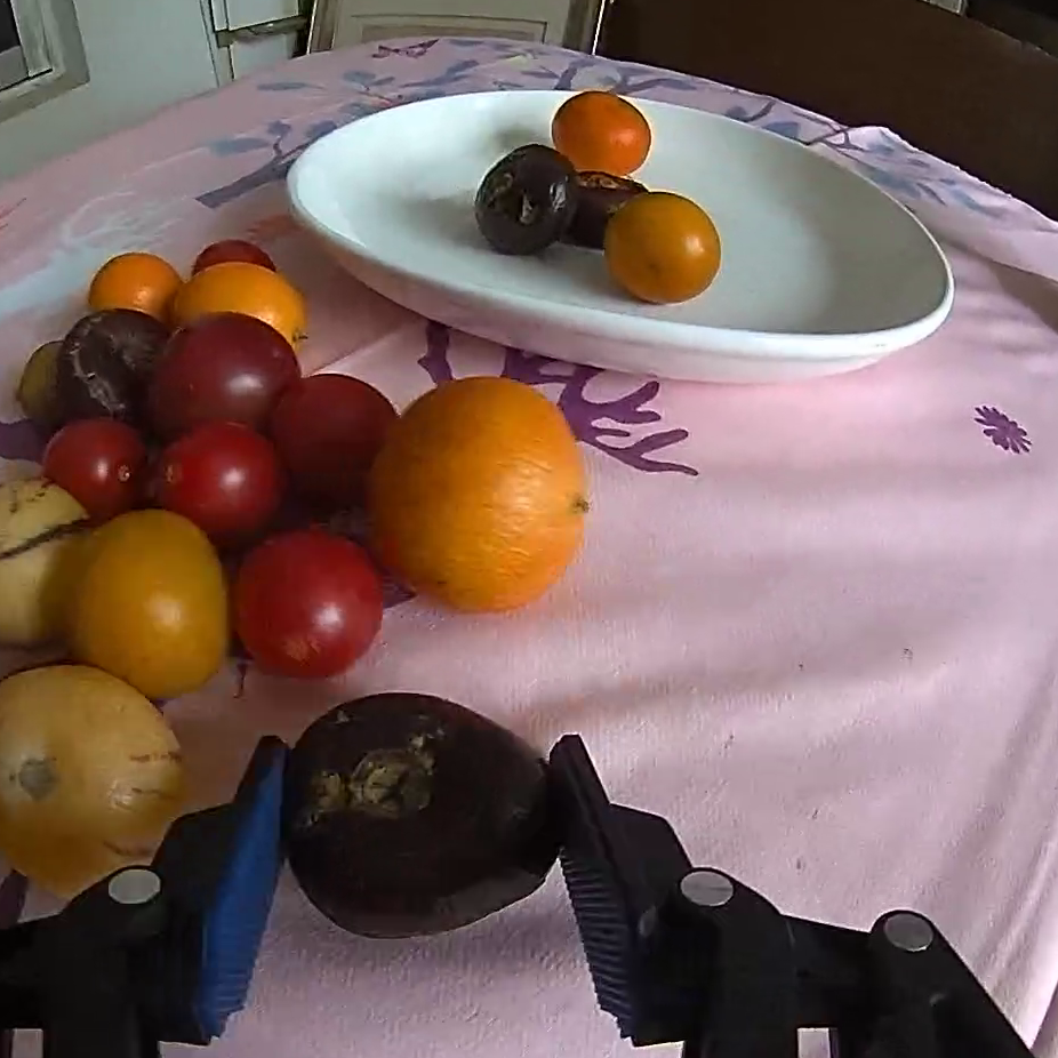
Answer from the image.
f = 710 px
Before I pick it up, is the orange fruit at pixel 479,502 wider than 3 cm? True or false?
True.

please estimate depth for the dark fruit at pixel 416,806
Roughly 10.0 cm.

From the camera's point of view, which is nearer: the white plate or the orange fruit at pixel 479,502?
The orange fruit.

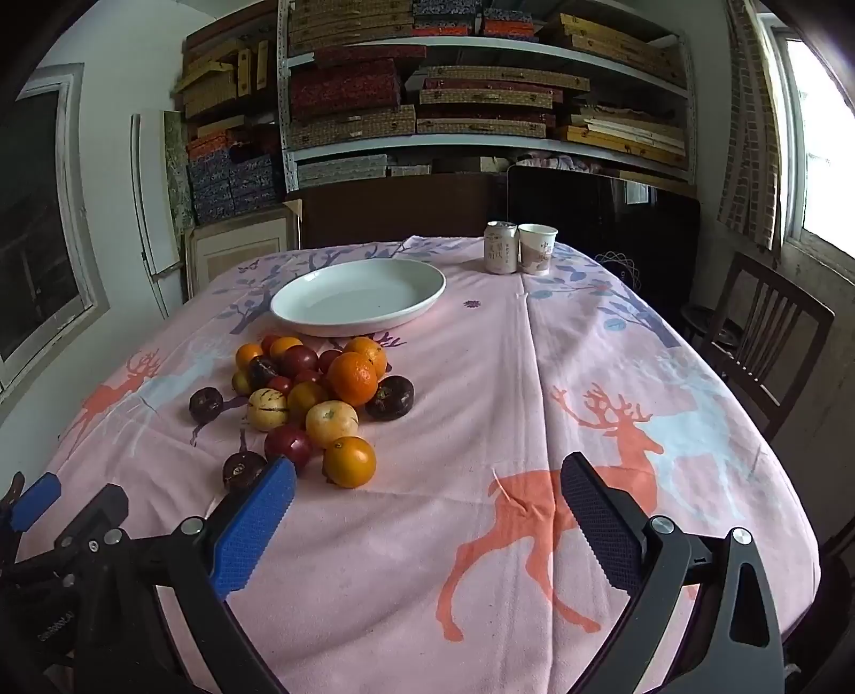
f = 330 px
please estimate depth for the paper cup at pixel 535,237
Roughly 51.3 cm.

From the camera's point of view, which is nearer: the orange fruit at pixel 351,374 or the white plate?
The orange fruit.

